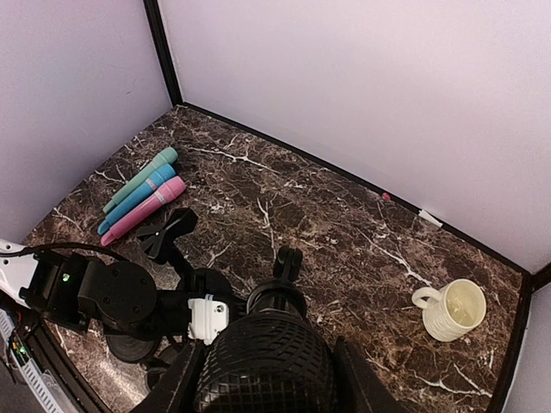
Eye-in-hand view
| far object pixel <315, 112> vs pixel <213, 71> | pixel <213, 71> |
| far object pixel <233, 288> vs pixel <344, 141> | pixel <344, 141> |
| far object pixel <282, 68> vs pixel <353, 31> | pixel <282, 68> |
| viewer distance to pixel <300, 235> | 60.0 cm |
